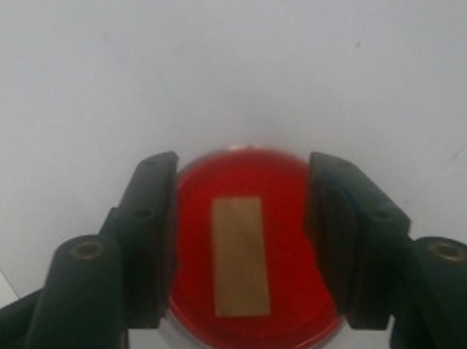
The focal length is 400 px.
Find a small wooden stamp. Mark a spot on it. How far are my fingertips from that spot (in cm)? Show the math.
Where the fingertips would meet: pixel (242, 197), depth ≈ 11.2 cm
Small wooden stamp: pixel (241, 256), depth ≈ 12.1 cm
Ahead = object depth - fingertip depth = 12.1 - 11.2 = 0.9 cm
Right of the fingertips ≈ 0.1 cm
Down from the fingertips ≈ 1.8 cm
Distance = √(ahead² + right² + down²) = √(0.9² + 0.1² + 1.8²) = 2.0 cm
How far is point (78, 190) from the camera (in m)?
0.161
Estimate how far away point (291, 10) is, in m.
0.199
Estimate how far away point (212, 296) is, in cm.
13.8
